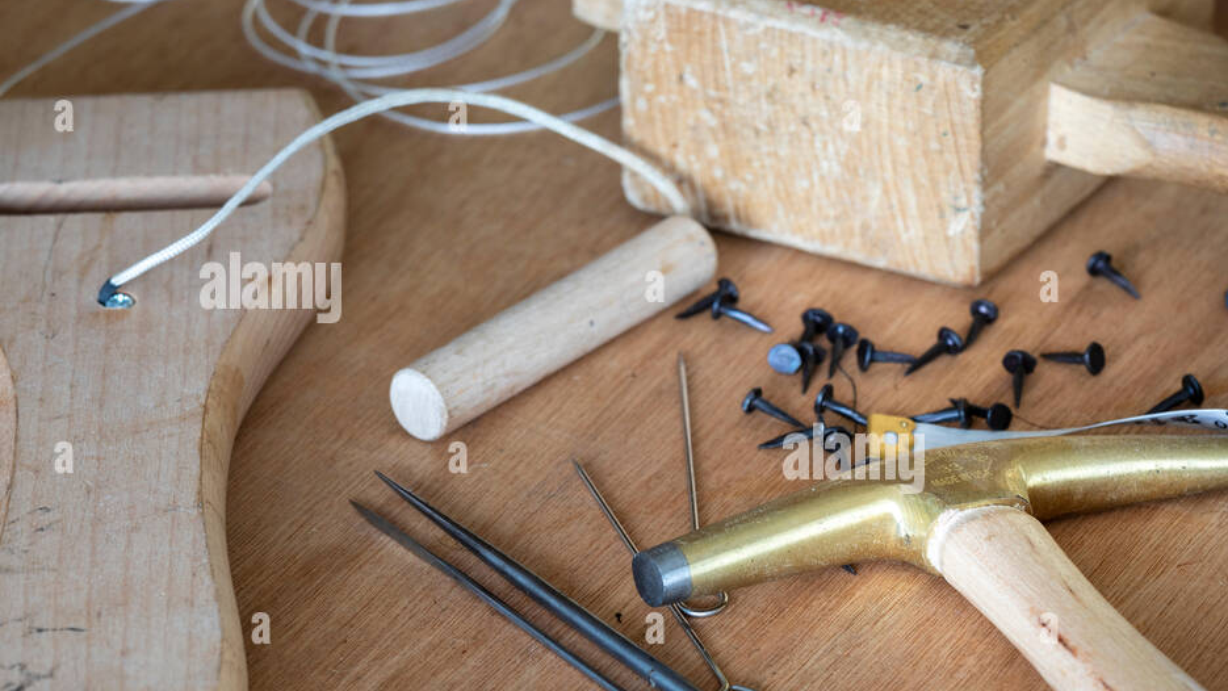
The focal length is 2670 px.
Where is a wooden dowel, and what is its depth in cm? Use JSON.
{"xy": [552, 329], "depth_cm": 58.2}
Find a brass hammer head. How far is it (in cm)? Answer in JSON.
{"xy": [941, 490], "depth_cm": 52.3}
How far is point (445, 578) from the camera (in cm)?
54.1
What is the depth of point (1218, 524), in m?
0.547
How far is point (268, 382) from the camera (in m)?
0.589
